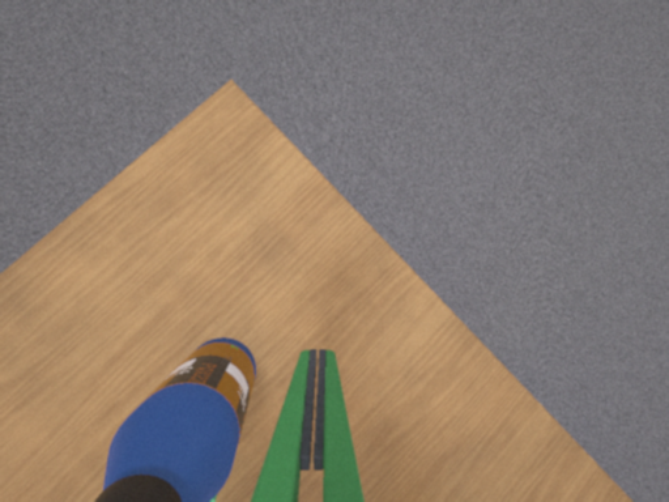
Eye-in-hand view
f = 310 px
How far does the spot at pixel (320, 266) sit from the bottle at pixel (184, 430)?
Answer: About 0.153 metres apart.
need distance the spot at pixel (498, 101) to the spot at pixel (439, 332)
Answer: Close to 1.352 metres.
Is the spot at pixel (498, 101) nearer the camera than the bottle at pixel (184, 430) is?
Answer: no
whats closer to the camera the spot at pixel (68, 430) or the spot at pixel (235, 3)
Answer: The spot at pixel (68, 430) is closer to the camera.
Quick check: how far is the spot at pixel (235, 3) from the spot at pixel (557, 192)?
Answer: ~1.460 metres
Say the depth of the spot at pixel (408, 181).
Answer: That's 1.210 metres.
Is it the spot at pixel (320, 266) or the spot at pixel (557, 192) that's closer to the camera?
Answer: Looks like the spot at pixel (320, 266).
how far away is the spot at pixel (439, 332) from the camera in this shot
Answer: I'd estimate 0.272 metres.
